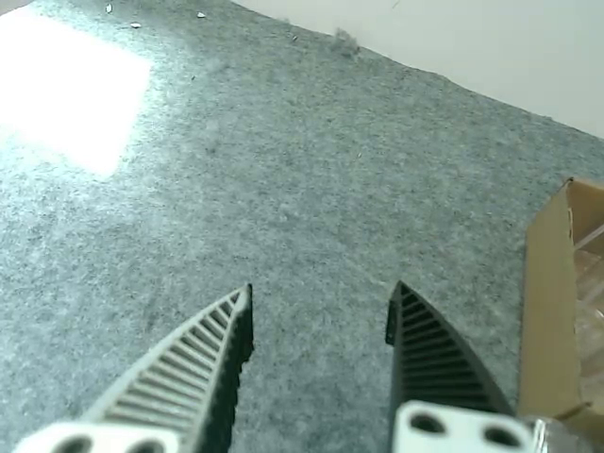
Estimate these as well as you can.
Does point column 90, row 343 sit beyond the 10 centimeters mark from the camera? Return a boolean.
true
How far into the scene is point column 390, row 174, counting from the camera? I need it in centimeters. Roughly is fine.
27 centimeters
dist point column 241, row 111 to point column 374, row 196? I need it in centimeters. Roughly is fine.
11 centimeters
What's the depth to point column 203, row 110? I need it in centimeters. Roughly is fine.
29 centimeters
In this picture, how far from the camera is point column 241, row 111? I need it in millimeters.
292 millimeters
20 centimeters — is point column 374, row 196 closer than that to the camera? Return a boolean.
false
